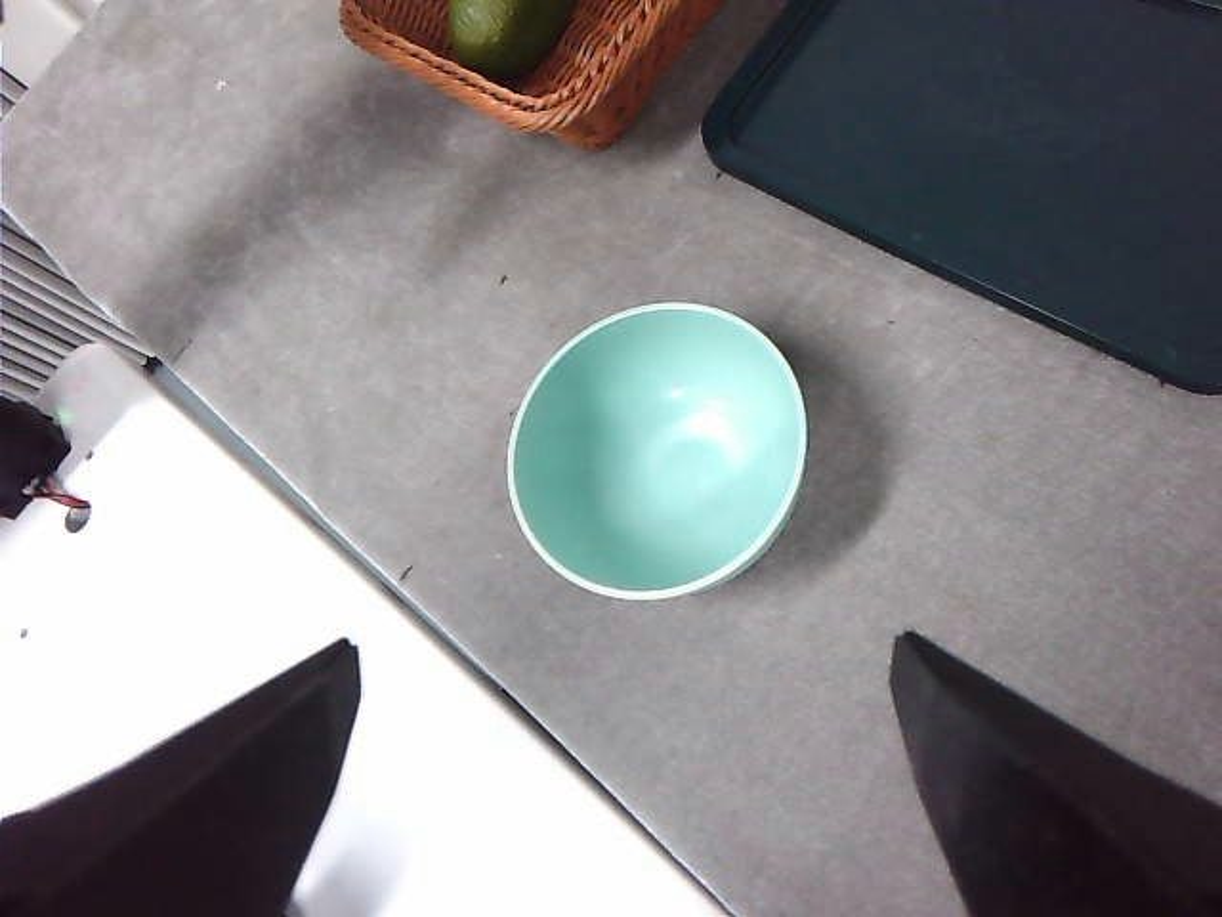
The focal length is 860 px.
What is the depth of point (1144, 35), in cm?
37.4
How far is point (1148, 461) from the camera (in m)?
0.32
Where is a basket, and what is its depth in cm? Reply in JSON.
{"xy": [583, 96], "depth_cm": 39.9}
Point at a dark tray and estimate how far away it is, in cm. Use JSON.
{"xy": [1024, 148], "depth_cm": 37.6}
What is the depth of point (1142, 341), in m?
0.33
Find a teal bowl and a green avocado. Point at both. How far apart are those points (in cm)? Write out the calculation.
Teal bowl: at (659, 430), depth: about 38.8 cm
Green avocado: at (503, 39), depth: about 45.6 cm
Offset in the image plane: about 22.3 cm
Depth offset = 45.6 - 38.8 = 6.8 cm
Total distance = sqrt(offset in the image plane^2 + depth offset^2) = sqrt(22.3^2 + 6.8^2) = 23.3 cm
